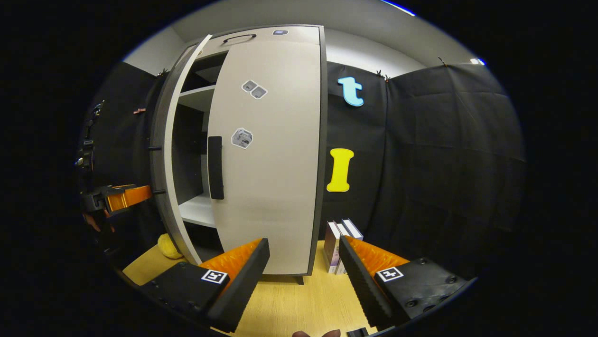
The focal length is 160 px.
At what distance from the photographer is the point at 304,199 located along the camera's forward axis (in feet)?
1.11

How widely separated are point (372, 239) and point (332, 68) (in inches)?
61.06

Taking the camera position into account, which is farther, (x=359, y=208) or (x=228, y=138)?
(x=359, y=208)

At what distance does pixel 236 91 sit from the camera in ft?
0.92

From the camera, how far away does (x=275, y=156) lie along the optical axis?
315 millimetres

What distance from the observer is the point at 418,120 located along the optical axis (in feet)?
2.29

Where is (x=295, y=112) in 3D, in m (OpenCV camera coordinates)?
(-0.007, -0.137, 0.307)

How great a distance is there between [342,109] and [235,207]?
2.994 feet

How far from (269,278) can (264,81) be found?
785mm

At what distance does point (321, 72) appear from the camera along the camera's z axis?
0.30m

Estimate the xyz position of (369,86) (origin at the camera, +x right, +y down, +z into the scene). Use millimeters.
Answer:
(550, -731, 930)

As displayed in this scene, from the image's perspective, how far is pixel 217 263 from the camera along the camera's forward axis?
81 millimetres

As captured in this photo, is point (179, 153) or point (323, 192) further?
point (323, 192)

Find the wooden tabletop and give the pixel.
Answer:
[290, 300]

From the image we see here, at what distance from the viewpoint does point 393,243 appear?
2.665 feet

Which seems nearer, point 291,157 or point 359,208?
point 291,157

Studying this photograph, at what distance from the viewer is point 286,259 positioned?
366 mm

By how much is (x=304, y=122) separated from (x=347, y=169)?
0.73 m
